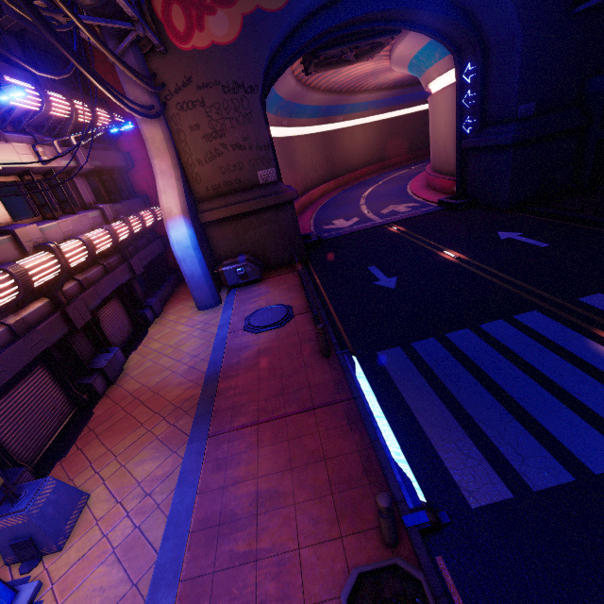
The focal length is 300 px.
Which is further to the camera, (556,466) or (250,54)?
(250,54)

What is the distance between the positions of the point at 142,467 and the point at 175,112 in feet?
49.2

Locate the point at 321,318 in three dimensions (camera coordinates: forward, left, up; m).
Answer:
(11.22, -0.72, -0.61)

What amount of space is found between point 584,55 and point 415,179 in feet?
64.6

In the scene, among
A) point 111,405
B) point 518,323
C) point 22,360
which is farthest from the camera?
point 111,405

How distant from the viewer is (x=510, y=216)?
17.0m

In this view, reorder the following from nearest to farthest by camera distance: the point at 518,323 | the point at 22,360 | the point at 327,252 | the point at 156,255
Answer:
the point at 22,360, the point at 518,323, the point at 156,255, the point at 327,252

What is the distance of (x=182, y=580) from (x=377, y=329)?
7.73m

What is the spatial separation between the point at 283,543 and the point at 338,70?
120ft

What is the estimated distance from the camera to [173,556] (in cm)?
512

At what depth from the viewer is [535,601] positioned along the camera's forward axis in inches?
153

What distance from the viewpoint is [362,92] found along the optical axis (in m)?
42.2

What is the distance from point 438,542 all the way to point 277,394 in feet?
15.1

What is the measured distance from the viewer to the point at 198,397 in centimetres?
873

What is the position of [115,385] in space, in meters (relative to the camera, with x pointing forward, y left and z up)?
(10.31, 6.36, -2.85)

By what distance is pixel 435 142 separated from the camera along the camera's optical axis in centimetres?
2695

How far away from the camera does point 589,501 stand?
4680mm

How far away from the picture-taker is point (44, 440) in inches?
321

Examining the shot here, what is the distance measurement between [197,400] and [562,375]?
914 centimetres

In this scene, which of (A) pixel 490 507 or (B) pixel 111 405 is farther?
(B) pixel 111 405

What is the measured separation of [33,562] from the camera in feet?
18.2

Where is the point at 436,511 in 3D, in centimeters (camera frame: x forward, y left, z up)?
(503, -224, -348)

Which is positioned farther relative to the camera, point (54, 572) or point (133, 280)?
point (133, 280)
